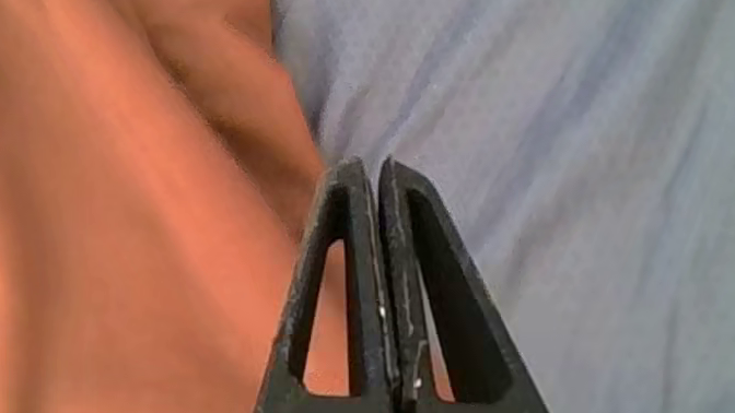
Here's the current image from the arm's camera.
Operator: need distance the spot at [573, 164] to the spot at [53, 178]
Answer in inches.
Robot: 8.7 in
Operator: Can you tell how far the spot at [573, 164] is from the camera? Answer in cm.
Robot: 28.2 cm
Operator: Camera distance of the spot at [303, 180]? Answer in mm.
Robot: 285 mm
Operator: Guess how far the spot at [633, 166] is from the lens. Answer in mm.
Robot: 278 mm
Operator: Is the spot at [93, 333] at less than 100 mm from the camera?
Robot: no
